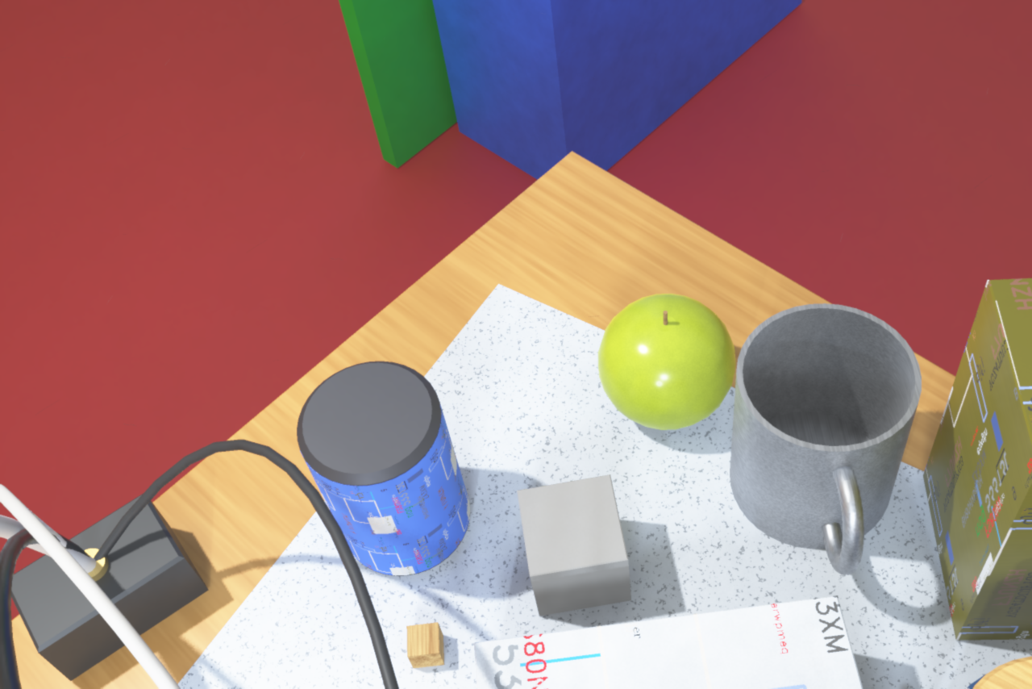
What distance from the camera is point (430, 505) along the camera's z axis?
1.991 feet

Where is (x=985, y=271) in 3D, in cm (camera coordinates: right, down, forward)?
(64.3, -10.0, 160.5)

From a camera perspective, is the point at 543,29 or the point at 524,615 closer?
the point at 524,615

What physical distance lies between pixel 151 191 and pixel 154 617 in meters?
1.354

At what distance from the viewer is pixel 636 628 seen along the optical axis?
55.4 cm

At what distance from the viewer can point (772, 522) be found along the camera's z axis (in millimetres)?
630

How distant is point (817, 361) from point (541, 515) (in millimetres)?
175

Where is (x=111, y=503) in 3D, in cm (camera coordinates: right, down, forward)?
(-53.1, 20.8, 154.2)

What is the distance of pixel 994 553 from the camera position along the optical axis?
1.720 ft

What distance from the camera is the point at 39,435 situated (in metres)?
1.621

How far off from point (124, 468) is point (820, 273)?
98.7cm

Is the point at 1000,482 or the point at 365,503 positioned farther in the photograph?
the point at 365,503

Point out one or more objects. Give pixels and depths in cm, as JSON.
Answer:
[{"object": "mug", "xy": [821, 402], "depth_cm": 67.4}, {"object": "block", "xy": [425, 645], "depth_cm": 61.2}]

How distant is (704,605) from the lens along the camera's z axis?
0.625 metres

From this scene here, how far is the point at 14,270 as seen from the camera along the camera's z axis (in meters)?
1.814

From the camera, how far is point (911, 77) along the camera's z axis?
184.4 cm

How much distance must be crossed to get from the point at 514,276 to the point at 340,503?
239mm

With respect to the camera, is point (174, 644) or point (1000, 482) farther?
point (174, 644)
